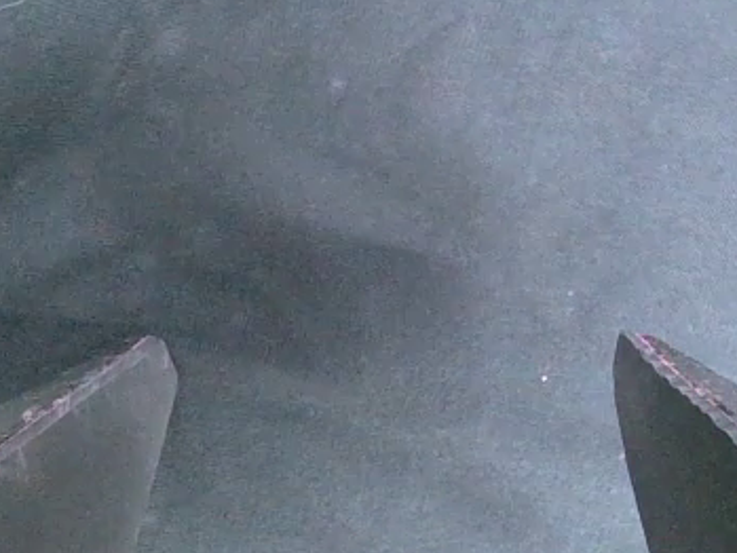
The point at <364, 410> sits 174 mm from the camera.
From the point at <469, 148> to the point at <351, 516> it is 83 mm.
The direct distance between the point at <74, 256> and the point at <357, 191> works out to 52 mm.
